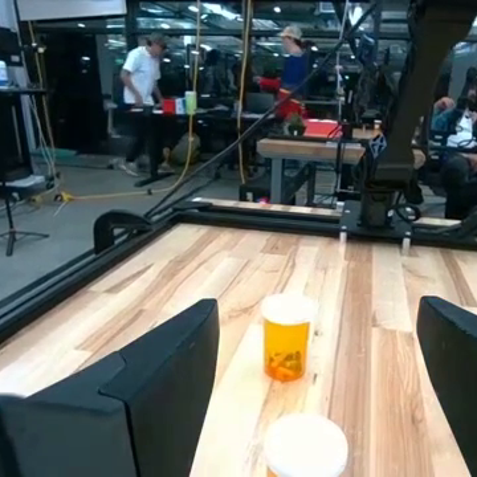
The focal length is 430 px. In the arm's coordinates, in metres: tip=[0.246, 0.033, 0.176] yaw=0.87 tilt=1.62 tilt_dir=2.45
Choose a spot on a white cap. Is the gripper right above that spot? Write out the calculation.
White cap: at (305, 444)
Going straight down, the gripper lands: below the image
Error right in the image ≈ 0.007 m
Error up in the image ≈ 0.090 m
Image right, in the arm's axes = (cos(yaw), sin(yaw)) = (cos(0.87), sin(0.87)) = (0.645, 0.764)
Image up, in the arm's axes = (-sin(yaw), cos(yaw)) = (-0.764, 0.645)
Move = error right × image right + error up × image up = 0.007 × (0.645, 0.764) + 0.090 × (-0.764, 0.645) = (-0.064, 0.063) m
Target = tip + move = (0.246, 0.033) + (-0.064, 0.063) = (0.182, 0.096) m
Distance to move = √((-0.064)² + 0.063²) = 0.090 m
Lined up (within 0.02 m)? 0.090 ≥ 0.02, so no
